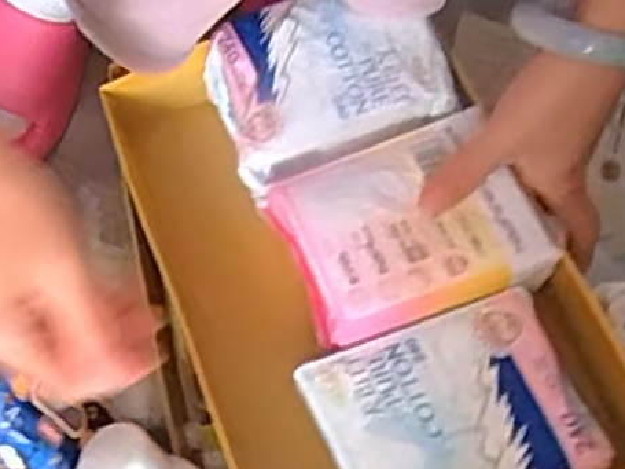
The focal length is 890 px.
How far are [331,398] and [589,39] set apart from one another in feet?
0.71

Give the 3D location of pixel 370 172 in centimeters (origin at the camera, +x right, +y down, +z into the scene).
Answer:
(2.7, -3.5, 52.8)

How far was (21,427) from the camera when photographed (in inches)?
16.73

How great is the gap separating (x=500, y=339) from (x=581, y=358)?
1.86 inches

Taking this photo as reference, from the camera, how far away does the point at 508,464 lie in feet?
1.62

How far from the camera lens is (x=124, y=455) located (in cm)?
43.7

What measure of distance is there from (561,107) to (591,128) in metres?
0.02

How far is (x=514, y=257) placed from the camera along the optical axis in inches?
20.06

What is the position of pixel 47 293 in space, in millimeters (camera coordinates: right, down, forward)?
(-106, 25, 349)

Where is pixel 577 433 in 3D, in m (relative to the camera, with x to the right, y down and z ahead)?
(0.121, 0.096, 0.498)

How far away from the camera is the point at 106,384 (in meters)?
0.37

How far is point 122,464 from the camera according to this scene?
1.425 ft

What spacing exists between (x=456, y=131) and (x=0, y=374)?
0.929 ft

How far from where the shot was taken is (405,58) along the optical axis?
528 mm

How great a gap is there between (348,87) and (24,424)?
0.26m

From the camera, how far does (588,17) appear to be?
475mm

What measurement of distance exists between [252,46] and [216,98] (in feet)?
0.17

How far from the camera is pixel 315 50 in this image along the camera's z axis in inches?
20.86
